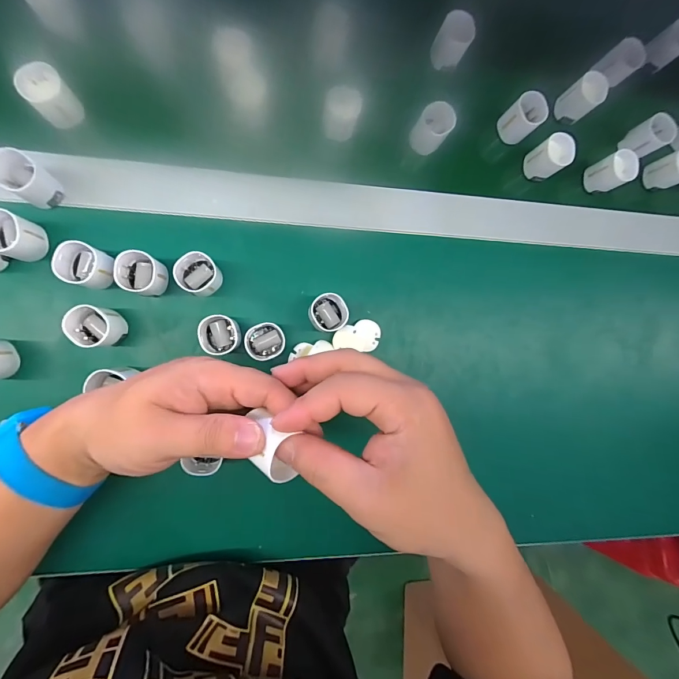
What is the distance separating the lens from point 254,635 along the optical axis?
27.5 cm

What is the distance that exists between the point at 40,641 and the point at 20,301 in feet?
1.043

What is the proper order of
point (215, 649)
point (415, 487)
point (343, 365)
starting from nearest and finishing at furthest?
1. point (415, 487)
2. point (343, 365)
3. point (215, 649)

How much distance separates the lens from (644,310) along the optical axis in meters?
0.373

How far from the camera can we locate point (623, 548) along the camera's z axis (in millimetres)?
796

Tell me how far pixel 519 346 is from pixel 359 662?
1.263m

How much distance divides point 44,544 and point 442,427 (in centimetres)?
27.5

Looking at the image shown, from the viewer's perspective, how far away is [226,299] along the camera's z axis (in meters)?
0.319

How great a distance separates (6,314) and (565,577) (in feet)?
5.959

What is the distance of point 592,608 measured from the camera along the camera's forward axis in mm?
1373

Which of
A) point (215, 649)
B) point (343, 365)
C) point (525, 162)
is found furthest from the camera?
point (525, 162)

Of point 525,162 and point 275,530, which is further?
point 525,162

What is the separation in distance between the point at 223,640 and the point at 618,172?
1.713 feet

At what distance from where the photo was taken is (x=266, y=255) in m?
0.327

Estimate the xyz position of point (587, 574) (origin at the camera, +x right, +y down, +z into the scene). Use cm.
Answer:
(90.4, 85.8, 134.2)

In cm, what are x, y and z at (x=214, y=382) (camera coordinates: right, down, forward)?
(-7.1, 2.4, 20.8)

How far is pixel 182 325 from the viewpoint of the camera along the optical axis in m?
0.312

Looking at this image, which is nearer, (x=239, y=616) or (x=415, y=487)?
(x=415, y=487)

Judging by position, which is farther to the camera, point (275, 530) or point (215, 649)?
point (275, 530)

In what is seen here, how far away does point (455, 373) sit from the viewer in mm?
351

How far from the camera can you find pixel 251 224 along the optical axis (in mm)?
323

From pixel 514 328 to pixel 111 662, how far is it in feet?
1.282

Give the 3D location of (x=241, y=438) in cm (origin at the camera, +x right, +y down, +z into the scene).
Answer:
(-5.2, 5.3, 19.6)
